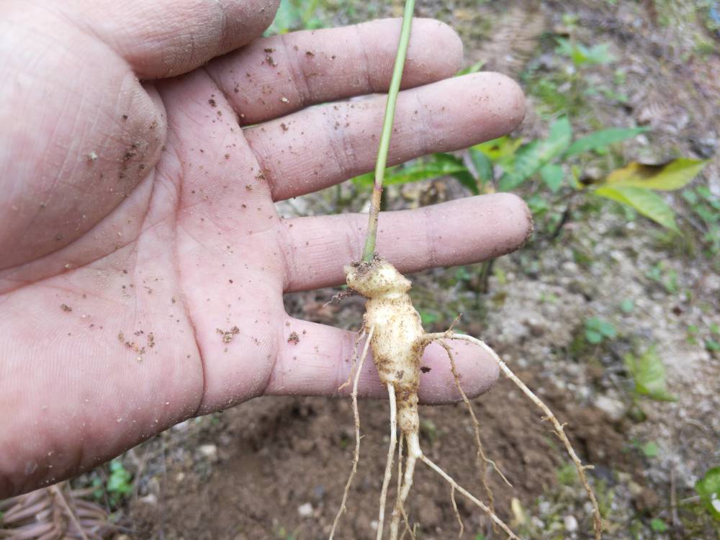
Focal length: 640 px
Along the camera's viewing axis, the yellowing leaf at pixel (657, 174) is 43.3 centimetres out.
